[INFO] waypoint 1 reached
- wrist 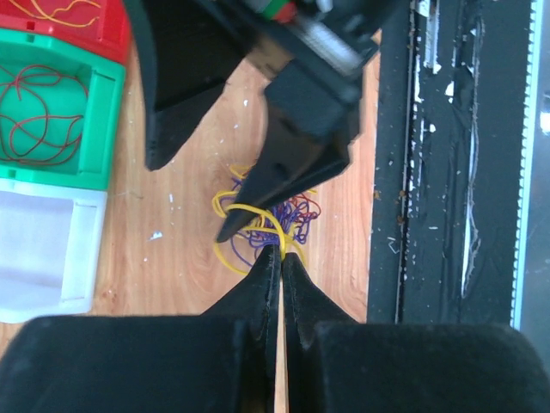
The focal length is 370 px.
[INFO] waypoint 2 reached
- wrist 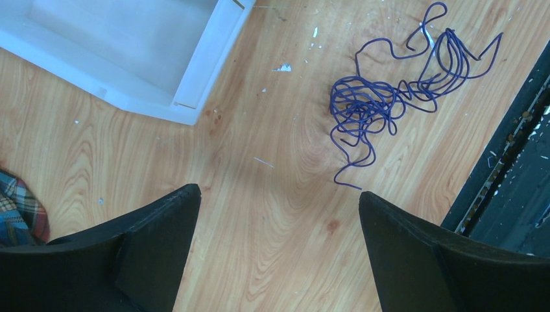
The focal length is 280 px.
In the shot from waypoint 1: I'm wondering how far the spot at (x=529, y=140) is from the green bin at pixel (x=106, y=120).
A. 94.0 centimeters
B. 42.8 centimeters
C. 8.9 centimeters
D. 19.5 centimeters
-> B
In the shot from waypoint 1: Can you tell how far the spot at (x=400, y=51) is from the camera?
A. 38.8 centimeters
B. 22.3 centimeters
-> A
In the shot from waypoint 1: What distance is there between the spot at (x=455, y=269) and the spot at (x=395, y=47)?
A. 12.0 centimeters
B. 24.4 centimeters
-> B
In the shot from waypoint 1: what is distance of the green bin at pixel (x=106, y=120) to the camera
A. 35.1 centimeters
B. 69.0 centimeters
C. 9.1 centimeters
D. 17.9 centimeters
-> A
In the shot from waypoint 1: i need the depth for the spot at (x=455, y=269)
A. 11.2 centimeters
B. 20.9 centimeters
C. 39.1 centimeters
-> C
